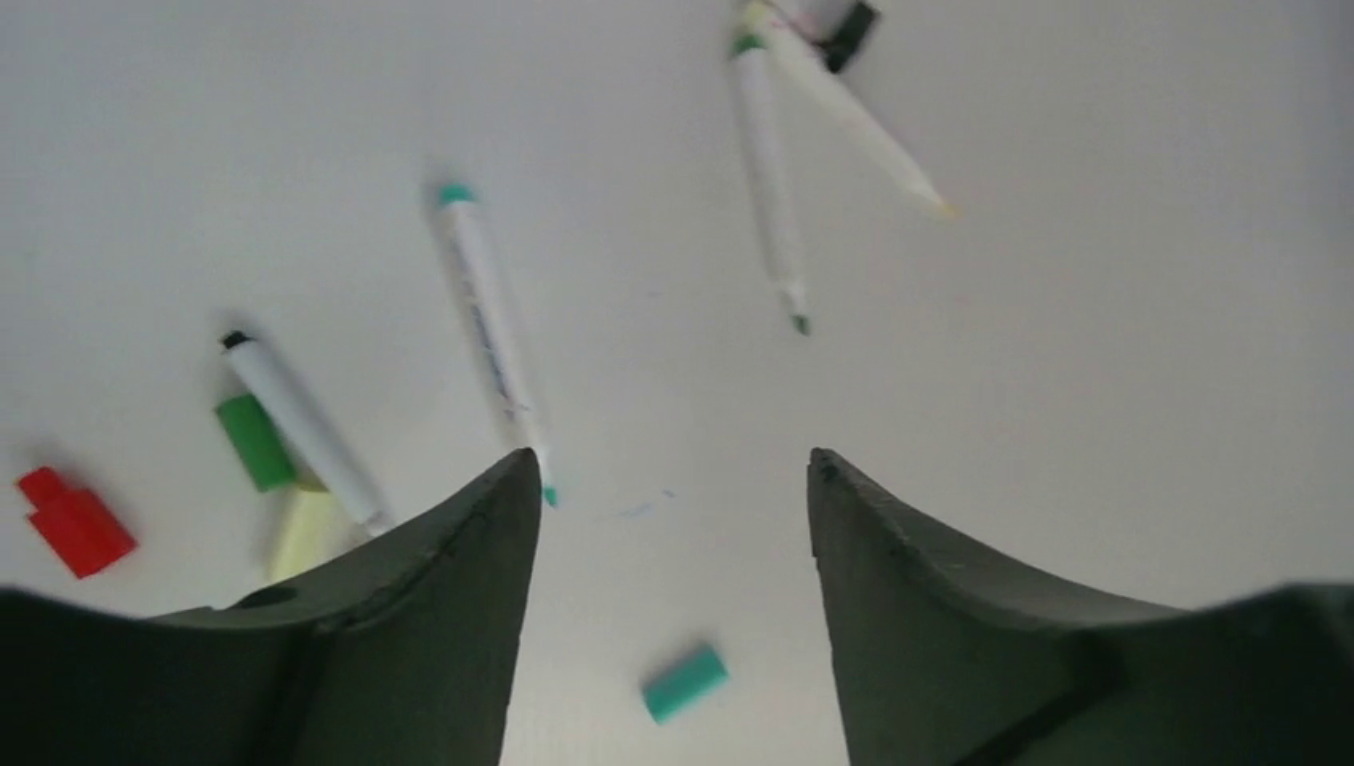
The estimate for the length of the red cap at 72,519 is 34 millimetres.
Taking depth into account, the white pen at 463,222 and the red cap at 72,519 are 144 millimetres apart.
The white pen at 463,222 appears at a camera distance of 231 millimetres.
